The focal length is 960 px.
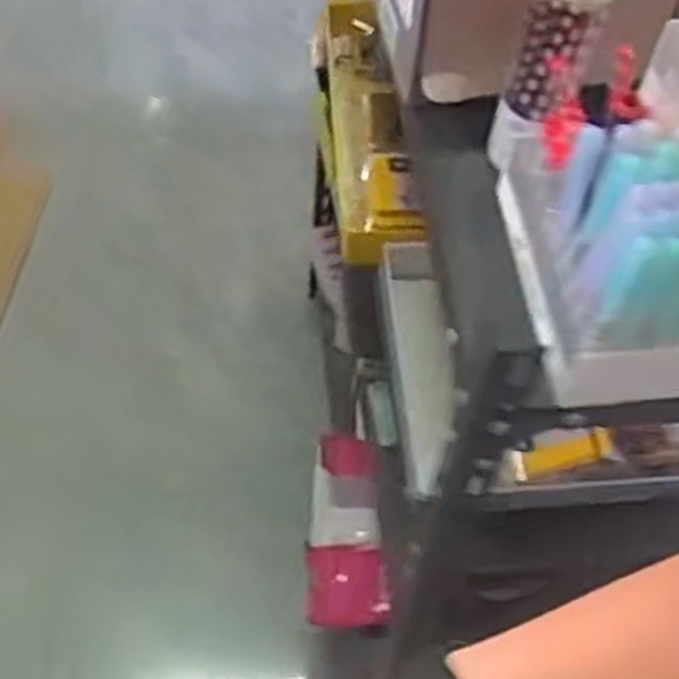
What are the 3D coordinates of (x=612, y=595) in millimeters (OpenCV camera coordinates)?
(135, 126, 484)

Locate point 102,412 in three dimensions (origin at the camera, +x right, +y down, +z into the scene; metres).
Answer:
(-0.398, 0.122, 1.632)

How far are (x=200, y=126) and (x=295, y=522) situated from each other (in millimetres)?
772

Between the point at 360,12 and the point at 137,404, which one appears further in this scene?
the point at 137,404

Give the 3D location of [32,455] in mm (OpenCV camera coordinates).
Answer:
(-512, 193, 1624)

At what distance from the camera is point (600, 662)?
1.515 feet

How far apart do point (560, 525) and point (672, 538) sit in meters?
0.099

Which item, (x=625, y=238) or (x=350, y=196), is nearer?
(x=625, y=238)

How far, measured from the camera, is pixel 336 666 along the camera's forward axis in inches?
50.71

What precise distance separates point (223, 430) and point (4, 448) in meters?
0.358

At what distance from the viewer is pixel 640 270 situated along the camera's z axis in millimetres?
483

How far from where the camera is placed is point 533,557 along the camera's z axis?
0.825m

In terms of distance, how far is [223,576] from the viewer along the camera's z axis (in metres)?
1.498

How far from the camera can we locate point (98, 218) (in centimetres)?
170.0

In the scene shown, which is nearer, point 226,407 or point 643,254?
point 643,254

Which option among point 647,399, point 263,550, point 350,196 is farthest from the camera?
point 263,550

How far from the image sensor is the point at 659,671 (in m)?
0.454

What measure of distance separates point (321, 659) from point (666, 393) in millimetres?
820

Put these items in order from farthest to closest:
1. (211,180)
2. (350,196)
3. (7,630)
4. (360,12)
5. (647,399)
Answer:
(211,180) > (7,630) > (360,12) > (350,196) > (647,399)

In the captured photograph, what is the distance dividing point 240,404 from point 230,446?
0.074 m

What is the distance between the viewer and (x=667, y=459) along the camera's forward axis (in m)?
0.801

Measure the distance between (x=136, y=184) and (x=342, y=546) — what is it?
0.818 meters

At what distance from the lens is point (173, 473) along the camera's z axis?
1676 mm
